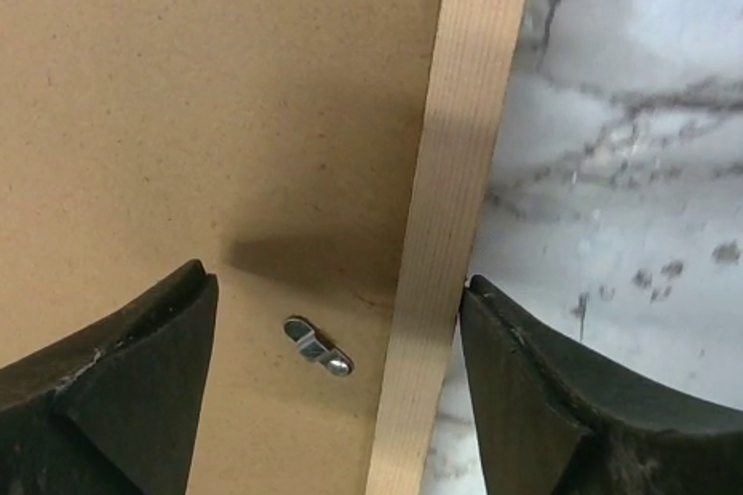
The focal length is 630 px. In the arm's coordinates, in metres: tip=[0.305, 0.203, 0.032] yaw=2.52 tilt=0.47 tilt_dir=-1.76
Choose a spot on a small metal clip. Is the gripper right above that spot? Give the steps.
Small metal clip: pixel (315, 347)
Where the gripper would land: (338, 278)
Gap right in the image ≈ -0.006 m
Gap up in the image ≈ -0.020 m
Image right, in the arm's axes = (cos(yaw), sin(yaw)) = (cos(2.52), sin(2.52)) = (-0.813, 0.582)
Image up, in the arm's axes = (-sin(yaw), cos(yaw)) = (-0.582, -0.813)
Move = gap right × image right + gap up × image up = -0.006 × (-0.813, 0.582) + (-0.020) × (-0.582, -0.813) = (0.017, 0.013) m
Goal = tip + move = (0.305, 0.203) + (0.017, 0.013) = (0.322, 0.216) m
Distance to move = √(0.017² + 0.013²) = 0.021 m
Lined up (within 0.02 m)? 0.021 ≥ 0.02, so no
